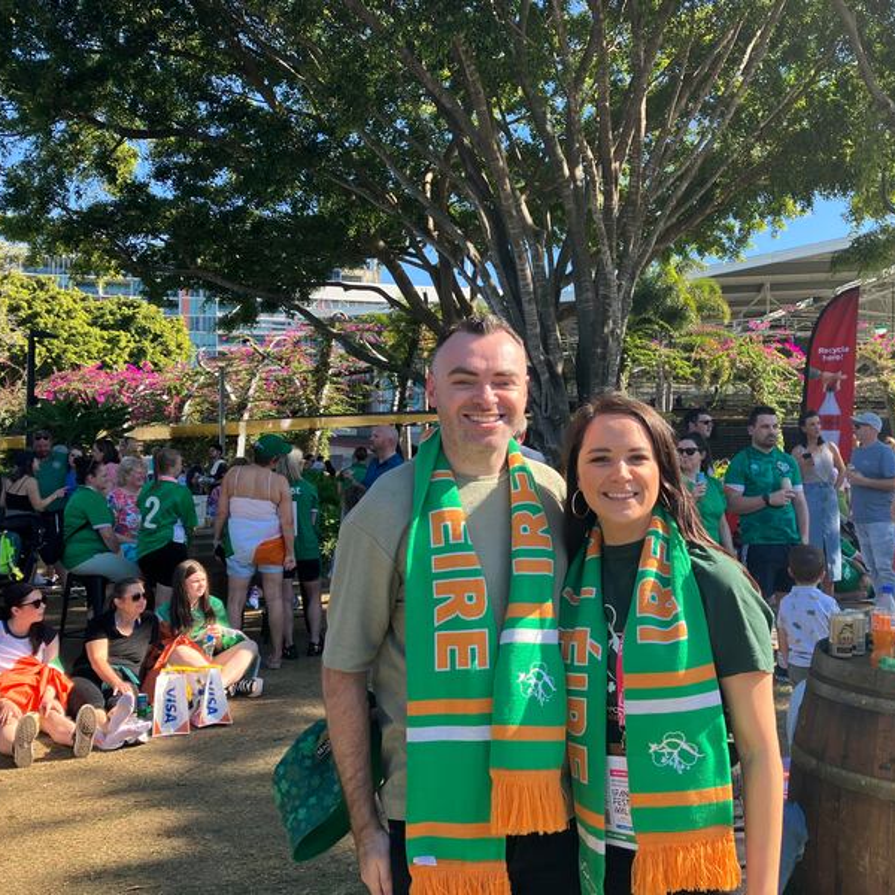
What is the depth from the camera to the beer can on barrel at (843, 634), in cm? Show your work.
Edges: (842, 611), (841, 657)
Actual span across the view ≈ 14.4 cm
Span in pixels = √((842 − 841)² + (657 − 611)²) = 46 px
Focal length ≈ 960 px
Depth = focal length × actual span ÷ span in pixels = 960 × 14.4 ÷ 46 = 300.5 cm
